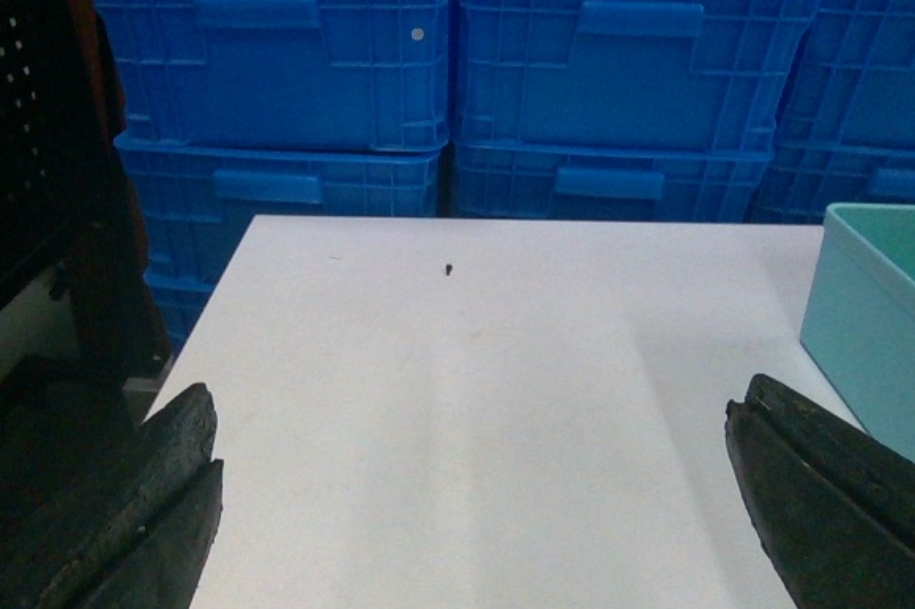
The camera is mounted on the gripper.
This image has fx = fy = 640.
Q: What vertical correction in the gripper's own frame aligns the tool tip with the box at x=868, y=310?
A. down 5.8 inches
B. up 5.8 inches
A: A
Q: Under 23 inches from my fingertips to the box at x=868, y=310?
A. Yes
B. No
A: A
